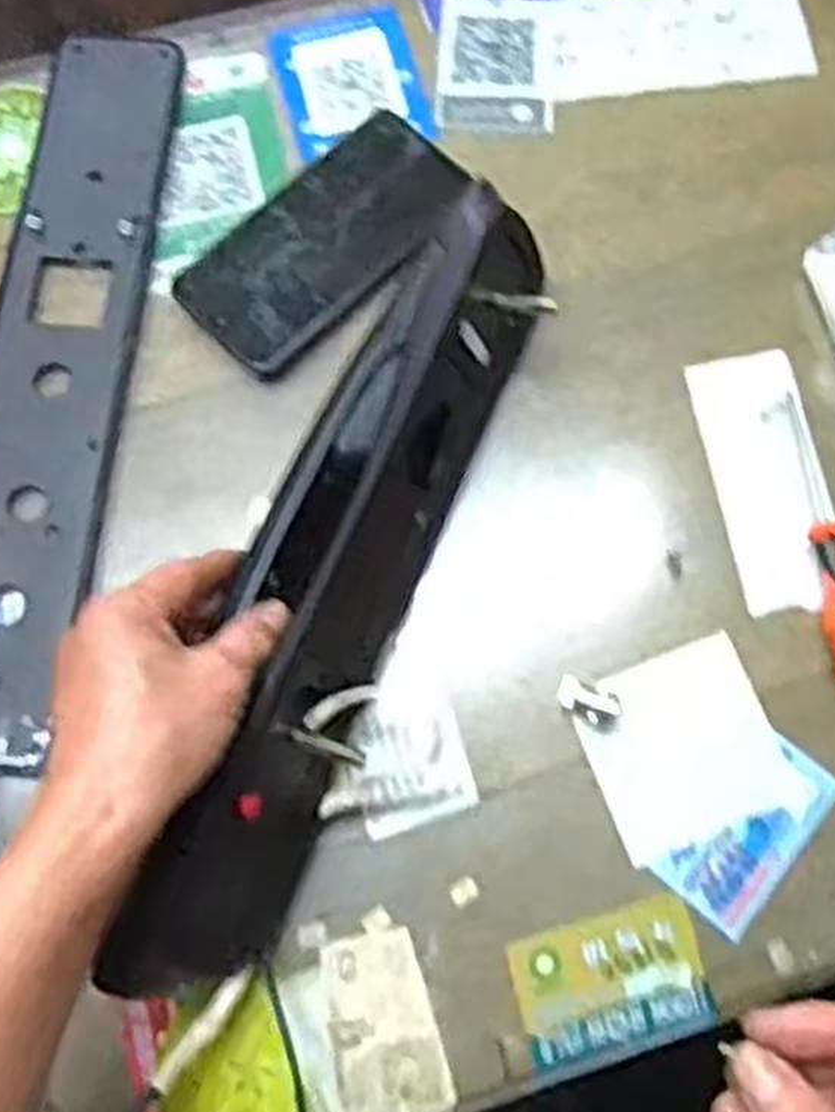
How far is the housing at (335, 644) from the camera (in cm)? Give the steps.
Edges: (498, 192), (152, 1000)
Actual size across the line of sight ≈ 41.3 cm
Size in pixels = sqrt((498 - 152)^2 + (1000 - 192)^2) = 879 px
Focal length ≈ 1160 px
Distance from the camera = focal length * actual size / size in pixels = 1160 * 41.3 / 879 = 54.5 cm
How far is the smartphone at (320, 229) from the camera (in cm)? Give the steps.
Edges: (214, 340), (433, 144)
Actual size across the line of sight ≈ 15.8 cm
Size in pixels = sqrt((433 - 214)^2 + (340 - 144)^2) = 294 px
Distance from the camera = focal length * actual size / size in pixels = 1160 * 15.8 / 294 = 62.3 cm
